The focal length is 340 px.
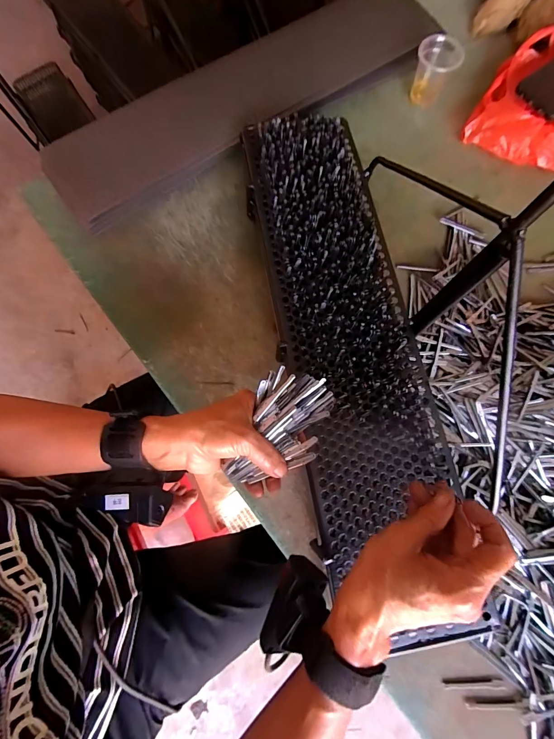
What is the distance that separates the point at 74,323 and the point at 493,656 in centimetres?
118.5

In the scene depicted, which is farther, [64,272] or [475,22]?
[64,272]

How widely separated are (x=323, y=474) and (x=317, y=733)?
18.1cm

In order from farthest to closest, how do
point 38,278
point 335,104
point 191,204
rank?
point 38,278 → point 335,104 → point 191,204

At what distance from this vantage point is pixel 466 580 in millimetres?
212

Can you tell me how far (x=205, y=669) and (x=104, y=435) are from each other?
31.9 cm

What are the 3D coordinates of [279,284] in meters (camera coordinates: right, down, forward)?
(0.003, -0.100, 0.400)

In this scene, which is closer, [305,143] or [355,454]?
[355,454]

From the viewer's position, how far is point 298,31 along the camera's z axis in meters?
0.570

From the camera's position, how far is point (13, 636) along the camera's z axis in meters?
0.215

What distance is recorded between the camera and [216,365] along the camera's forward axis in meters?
0.442

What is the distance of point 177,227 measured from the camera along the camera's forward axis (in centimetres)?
48.7

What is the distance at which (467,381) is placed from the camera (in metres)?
0.424

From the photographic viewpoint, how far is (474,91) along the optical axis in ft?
1.898

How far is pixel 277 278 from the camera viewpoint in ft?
1.326

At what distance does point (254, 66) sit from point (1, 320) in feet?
3.191

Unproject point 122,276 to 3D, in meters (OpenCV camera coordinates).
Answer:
(-0.208, -0.125, 0.461)

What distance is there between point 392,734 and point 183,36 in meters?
1.847

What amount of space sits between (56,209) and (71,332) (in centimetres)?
67.1

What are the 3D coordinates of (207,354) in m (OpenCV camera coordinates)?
(-0.090, -0.019, 0.444)

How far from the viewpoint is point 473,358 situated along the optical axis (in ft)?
1.428

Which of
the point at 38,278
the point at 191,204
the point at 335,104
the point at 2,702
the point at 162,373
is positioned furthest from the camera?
the point at 38,278

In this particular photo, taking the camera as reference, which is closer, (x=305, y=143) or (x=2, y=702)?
(x=2, y=702)
